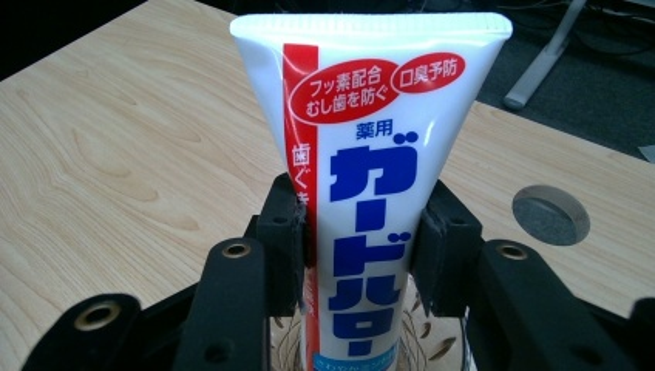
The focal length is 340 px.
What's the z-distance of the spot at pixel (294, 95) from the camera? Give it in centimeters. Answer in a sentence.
The distance between the lens and the spot at pixel (294, 95) is 7.1 centimeters.

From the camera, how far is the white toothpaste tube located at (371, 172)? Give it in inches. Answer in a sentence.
From the lens, the white toothpaste tube located at (371, 172) is about 3.1 inches away.

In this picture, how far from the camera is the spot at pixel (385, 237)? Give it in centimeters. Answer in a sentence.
The distance between the lens and the spot at pixel (385, 237) is 8.5 centimeters.

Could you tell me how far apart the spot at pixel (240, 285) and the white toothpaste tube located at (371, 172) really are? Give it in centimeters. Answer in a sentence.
As the crow flies, the spot at pixel (240, 285) to the white toothpaste tube located at (371, 172) is 3.7 centimeters.

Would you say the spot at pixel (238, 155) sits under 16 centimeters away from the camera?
no

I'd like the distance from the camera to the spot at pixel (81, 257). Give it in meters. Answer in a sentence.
Seen from the camera, the spot at pixel (81, 257) lies at a depth of 0.245 meters.

